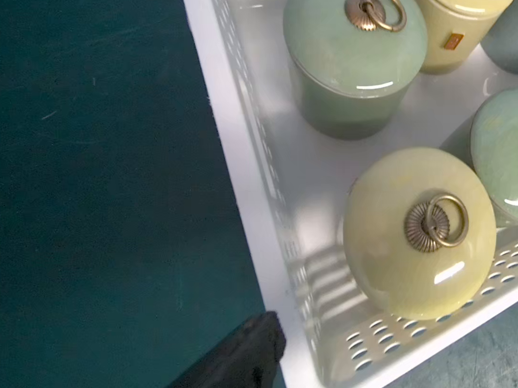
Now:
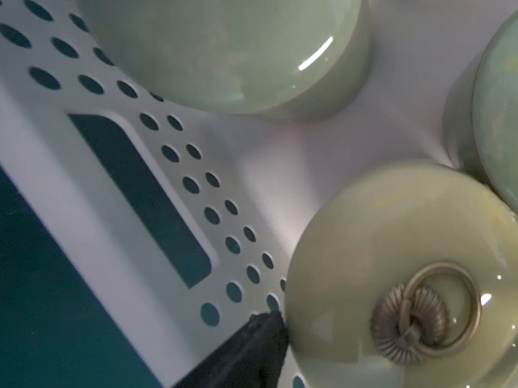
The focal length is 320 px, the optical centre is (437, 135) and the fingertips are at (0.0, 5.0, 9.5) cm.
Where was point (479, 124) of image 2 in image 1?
[474, 138]
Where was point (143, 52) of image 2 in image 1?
[317, 48]
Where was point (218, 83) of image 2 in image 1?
[348, 74]
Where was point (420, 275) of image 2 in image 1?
[437, 200]
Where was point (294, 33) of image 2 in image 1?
[389, 66]
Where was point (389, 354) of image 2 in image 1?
[415, 241]
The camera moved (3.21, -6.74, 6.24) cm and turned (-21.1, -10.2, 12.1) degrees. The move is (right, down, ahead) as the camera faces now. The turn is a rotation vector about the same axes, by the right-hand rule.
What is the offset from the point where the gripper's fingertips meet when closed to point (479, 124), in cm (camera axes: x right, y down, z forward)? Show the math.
Match in image 1: (474, 138)
Lens distortion: small
Without the rotation = (474, 138) rotated by (21.1, 10.2, -12.1) degrees = (525, -2)
Disparity in y = -2 - 124 = -126 px
Pixels from centre = -2 - 135 = -137 px
Depth = (focal length × move down - pixels from centre × move ahead) / disparity = (320 × (-6.74) - (-137) × 6.24) / (-126) = (-2156.8 - (-854.88)) / (-126) = -1301.92 / (-126) = 10.3 cm
Right of the camera = (x - centre x) × depth / focal length = (479 - 437) × 10.3 / 320 = 1.4 cm
Down from the camera = (y - centre y) × depth / focal length = (124 - 135) × 10.3 / 320 = -0.4 cm
From the fingertips = (right, down, depth) - fingertips = (1.4, -0.4, 10.3) - (0.0, 5.0, 9.5) = (1.4, -5.4, 0.8) cm
Would closing now pinch that exact spot? no
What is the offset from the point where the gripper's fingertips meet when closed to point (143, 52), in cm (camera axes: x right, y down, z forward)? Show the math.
Match in image 1: (317, 48)
Lens distortion: small
Without the rotation = (317, 48) rotated by (21.1, 10.2, -12.1) degrees = (334, -62)
Disparity in x = 334 - 143 = 191 px
Pixels from centre = 334 - 437 = -103 px
Depth = (focal length × move right - pixels from centre × move ahead) / disparity = (320 × 3.21 - (-103) × 6.24) / 191 = (1027.2 - (-642.72)) / 191 = 1669.92 / 191 = 8.7 cm
Right of the camera = (x - centre x) × depth / focal length = (143 - 437) × 8.7 / 320 = -8.0 cm
Down from the camera = (y - centre y) × depth / focal length = (52 - 135) × 8.7 / 320 = -2.3 cm
From the fingertips = (right, down, depth) - fingertips = (-8.0, -2.3, 8.7) - (0.0, 5.0, 9.5) = (-8.0, -7.3, -0.8) cm
Would closing now pinch that exact spot? no
